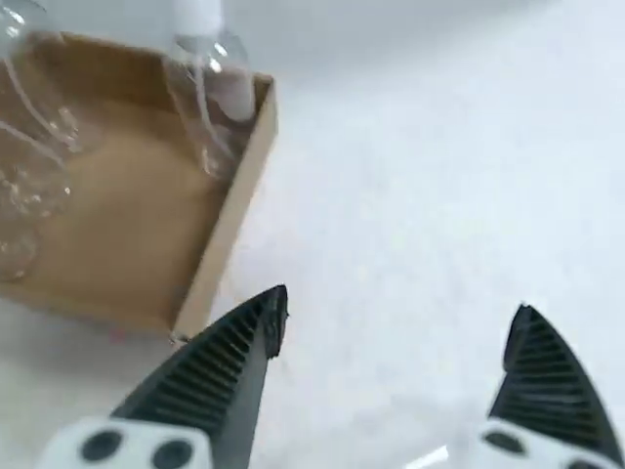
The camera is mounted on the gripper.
Does the surface at column 498, row 29 appear deeper in the image than the surface at column 16, row 270? Return a boolean.
true
Distance from camera: which is greater, the surface at column 137, row 37 or the surface at column 561, row 165?
The surface at column 137, row 37 sits farther back.
How much distance separates the camera from the surface at column 130, row 446, in inches? No need to be exact.
Roughly 3 in.
How far is the surface at column 483, row 97 from me, looking through this camera, in inches? No need to be exact.
It's about 13 in away.
the camera and the surface at column 27, row 415 more than 6 in apart? Return a boolean.
true
Calculate the distance from the surface at column 130, row 446 to the surface at column 16, row 270. Report lengths in inches. No need to be exact.
That's roughly 10 in.
how far is the surface at column 27, row 415 from the surface at column 498, row 29 in real life
Report lengths in inches. No need to be exact.
It's about 17 in.
